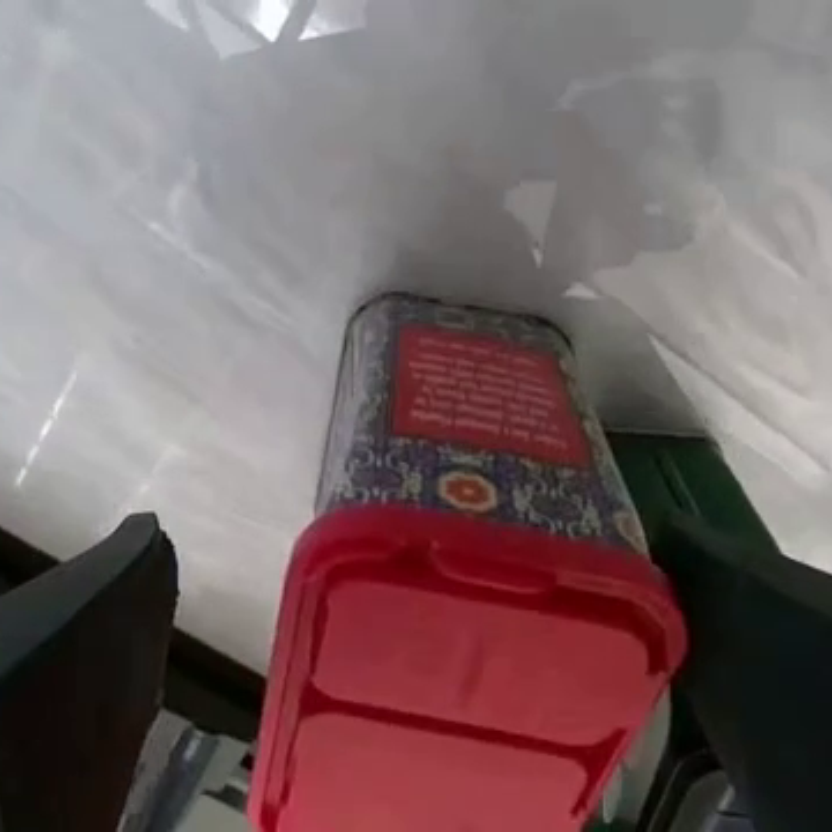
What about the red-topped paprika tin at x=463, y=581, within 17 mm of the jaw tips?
Nope
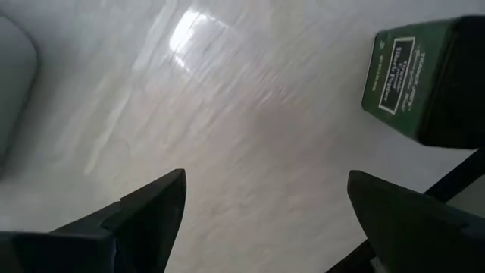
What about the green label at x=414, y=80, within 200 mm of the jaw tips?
Yep
